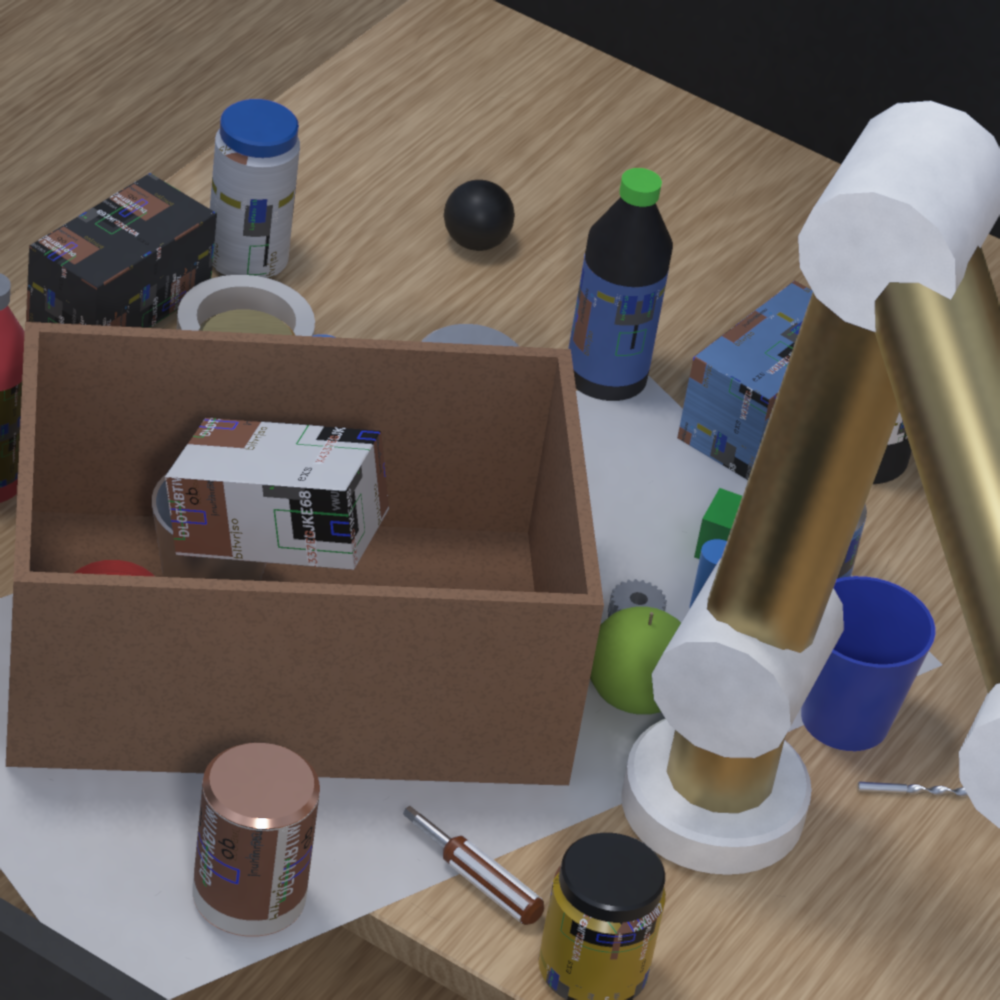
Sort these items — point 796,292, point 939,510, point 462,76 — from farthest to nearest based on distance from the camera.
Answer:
point 462,76, point 796,292, point 939,510

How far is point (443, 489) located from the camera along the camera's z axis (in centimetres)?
259.2

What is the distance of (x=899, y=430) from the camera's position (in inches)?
105.81

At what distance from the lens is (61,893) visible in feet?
7.604

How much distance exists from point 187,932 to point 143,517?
391mm

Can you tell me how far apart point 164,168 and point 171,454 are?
4.653 feet

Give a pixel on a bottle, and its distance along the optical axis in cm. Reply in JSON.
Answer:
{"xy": [621, 292], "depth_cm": 268.4}

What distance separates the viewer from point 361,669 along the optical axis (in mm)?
2356

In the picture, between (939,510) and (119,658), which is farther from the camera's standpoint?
(119,658)

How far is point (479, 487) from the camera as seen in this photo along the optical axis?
2.593 metres

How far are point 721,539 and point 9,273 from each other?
1.355 m

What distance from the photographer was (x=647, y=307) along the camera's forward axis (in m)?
2.700

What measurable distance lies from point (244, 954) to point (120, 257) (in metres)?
0.626

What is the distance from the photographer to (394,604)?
231.9cm

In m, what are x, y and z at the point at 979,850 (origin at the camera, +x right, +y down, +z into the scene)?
(0.326, 0.238, 2.446)

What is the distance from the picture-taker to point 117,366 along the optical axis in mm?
2494

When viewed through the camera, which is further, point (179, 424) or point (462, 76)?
point (462, 76)

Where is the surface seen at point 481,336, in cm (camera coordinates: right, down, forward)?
(-1.4, -12.4, 273.8)
